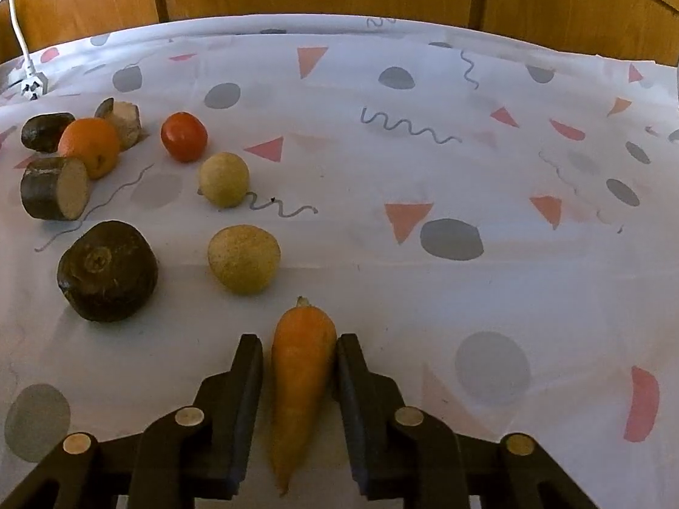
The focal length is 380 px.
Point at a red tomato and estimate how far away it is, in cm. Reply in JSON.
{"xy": [182, 133], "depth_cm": 20.0}
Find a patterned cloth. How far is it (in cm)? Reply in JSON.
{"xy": [513, 221], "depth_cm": 16.5}
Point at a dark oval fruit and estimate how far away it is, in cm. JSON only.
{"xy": [108, 270], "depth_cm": 12.5}
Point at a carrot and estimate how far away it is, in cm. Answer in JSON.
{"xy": [304, 341], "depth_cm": 11.0}
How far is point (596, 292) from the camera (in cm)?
13.1
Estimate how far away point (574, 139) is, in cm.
22.7
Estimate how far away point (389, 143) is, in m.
0.216
